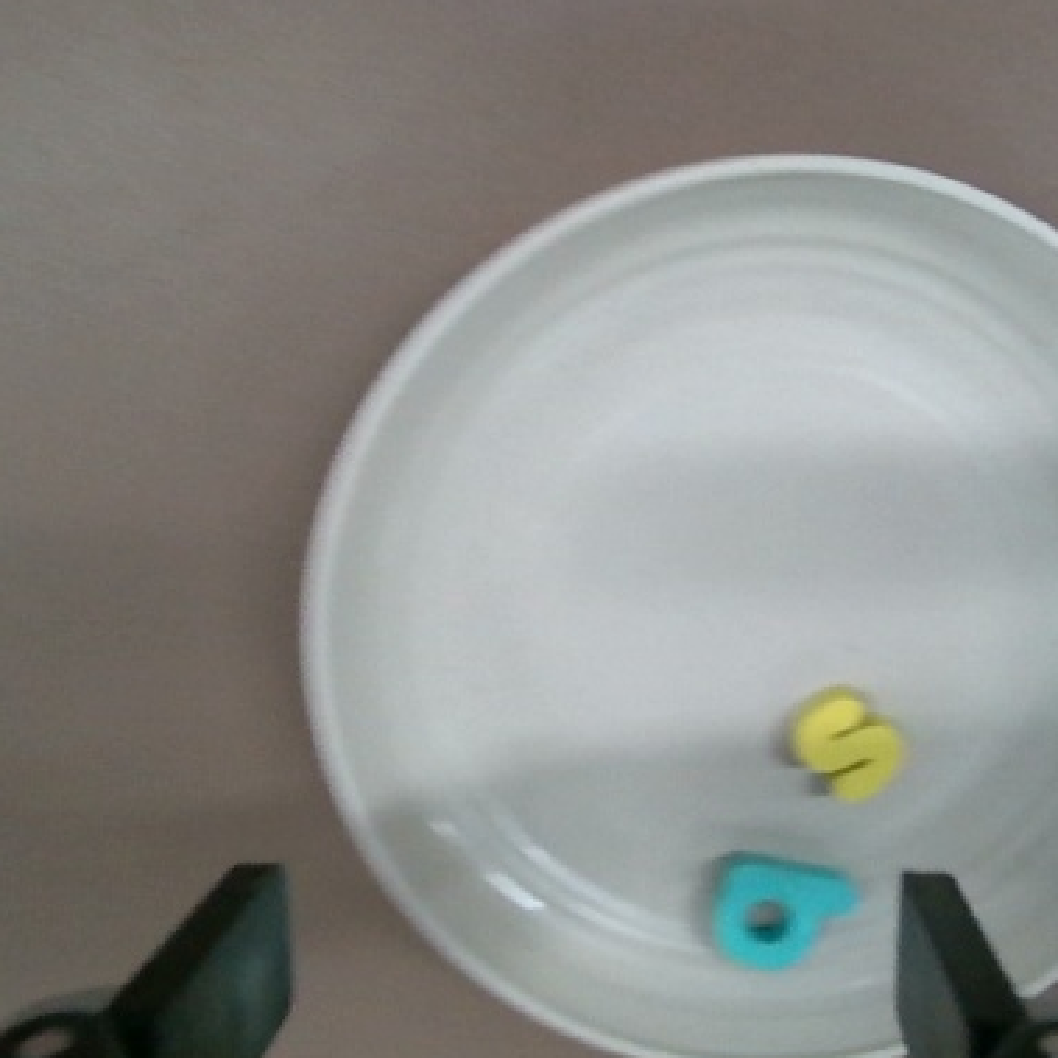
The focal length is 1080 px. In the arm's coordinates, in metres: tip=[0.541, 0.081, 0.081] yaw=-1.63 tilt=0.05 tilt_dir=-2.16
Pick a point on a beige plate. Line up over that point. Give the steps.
Beige plate: at (615, 392)
Spot straight below the gripper: (608, 723)
Gap right in the picture: about 0.003 m
Gap up in the picture: about 0.074 m
Picture right, in the arm's axes = (cos(yaw), sin(yaw)) = (cos(-1.63), sin(-1.63)) = (-0.059, -0.998)
Picture up, in the arm's axes = (-sin(yaw), cos(yaw)) = (0.998, -0.059)
Move = gap right * picture right + gap up * picture up = 0.003 * (-0.059, -0.998) + 0.074 * (0.998, -0.059) = (0.074, -0.007) m
Goal = tip + move = (0.541, 0.081) + (0.074, -0.007) = (0.615, 0.074) m
Length of the move = sqrt(0.074^2 + (-0.007)^2) = 0.074 m
Lined up before the move (within 0.02 m)? 0.074 >= 0.02, so no
